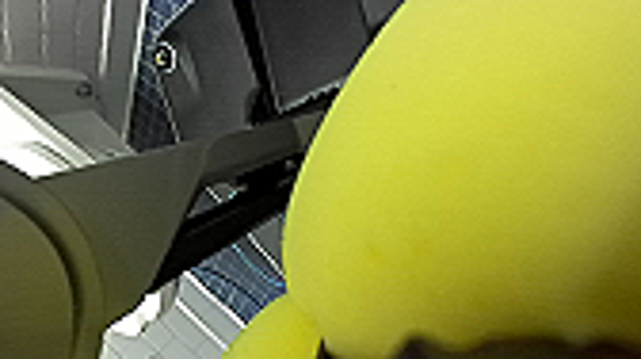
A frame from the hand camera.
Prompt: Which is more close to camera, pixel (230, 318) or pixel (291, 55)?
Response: Pixel (291, 55).

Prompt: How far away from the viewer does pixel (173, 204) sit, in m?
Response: 0.186 m.

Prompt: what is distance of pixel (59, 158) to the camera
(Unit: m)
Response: 0.681 m.

